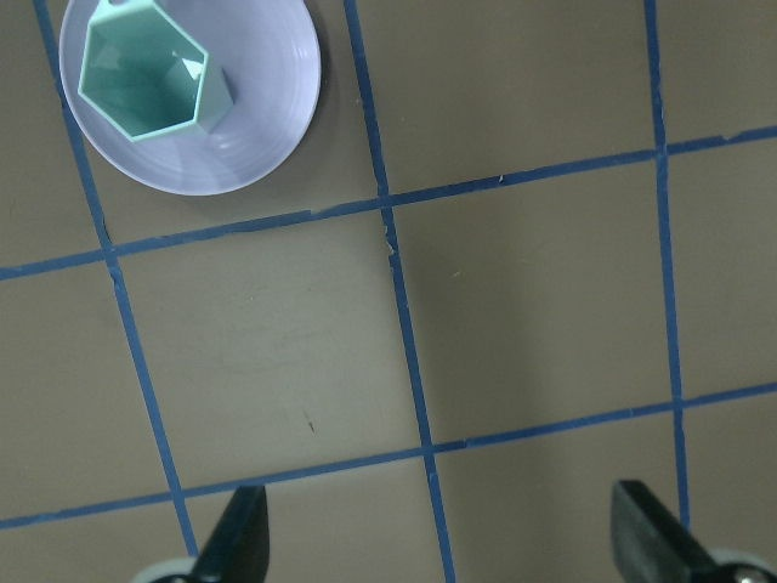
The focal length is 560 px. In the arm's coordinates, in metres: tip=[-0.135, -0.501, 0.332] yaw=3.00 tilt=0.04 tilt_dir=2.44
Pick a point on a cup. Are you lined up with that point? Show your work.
Cup: at (149, 78)
Going straight down, the gripper lands at: (394, 306)
Error right in the image ~ -0.188 m
Error up in the image ~ 0.190 m
Image right, in the arm's axes = (cos(yaw), sin(yaw)) = (cos(3.00), sin(3.00)) = (-0.990, 0.141)
Image up, in the arm's axes = (-sin(yaw), cos(yaw)) = (-0.141, -0.990)
Move = error right * image right + error up * image up = -0.188 * (-0.990, 0.141) + 0.190 * (-0.141, -0.990) = (0.159, -0.215) m
Goal = tip + move = (-0.135, -0.501) + (0.159, -0.215) = (0.024, -0.716) m
Distance to move = sqrt(0.159**2 + (-0.215)**2) = 0.267 m
Lined up (within 0.02 m)? 0.267 >= 0.02, so no
